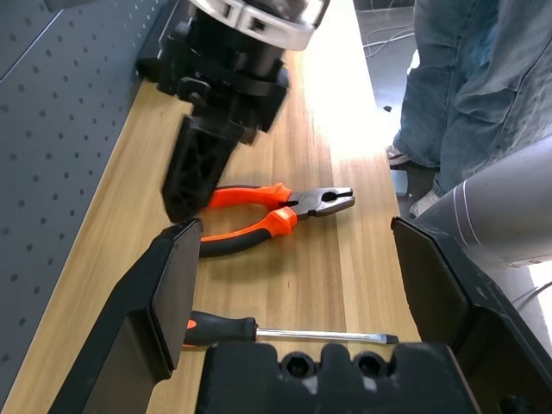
Looking at this photo, what's the depth of the spot at pixel (236, 24)? Reply in plain English.

It's roughly 14.9 cm from the lens.

At what distance from the camera does the spot at pixel (485, 325) appear? Reply in plain English.

The spot at pixel (485, 325) sits about 7.5 cm away.

How far does the camera sit from the spot at pixel (122, 68)? Reply in plain English.

39.2 cm from the camera.

Estimate how far from the lens the spot at pixel (482, 197) is. Reply in plain English.

Approximately 32.3 cm.

Tell me the distance between the camera and the spot at pixel (352, 260). Reply in plain English.

26.2 cm or so.

How far back from the lens is the spot at pixel (114, 198)? Reply in plain English.

32.7 cm.

